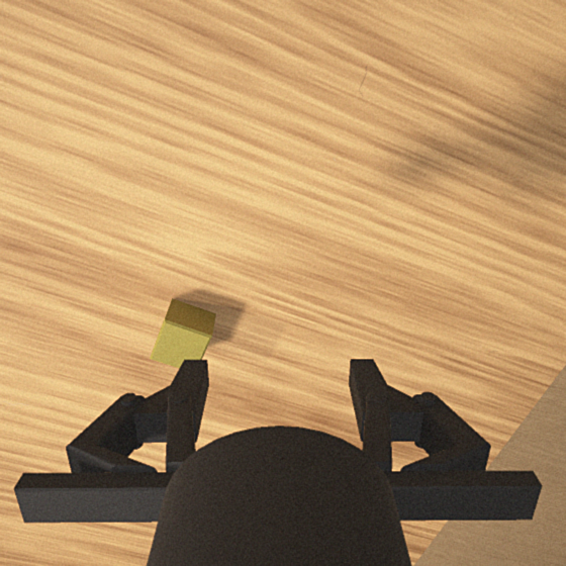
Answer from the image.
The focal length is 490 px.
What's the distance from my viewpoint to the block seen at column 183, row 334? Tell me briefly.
Looks like 28.5 centimetres.
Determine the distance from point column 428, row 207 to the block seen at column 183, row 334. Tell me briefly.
It comes to 16.1 centimetres.
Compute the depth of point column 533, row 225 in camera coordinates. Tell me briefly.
Roughly 29.6 centimetres from the viewpoint.
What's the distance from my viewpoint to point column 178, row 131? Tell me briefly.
Its depth is about 26.5 centimetres.
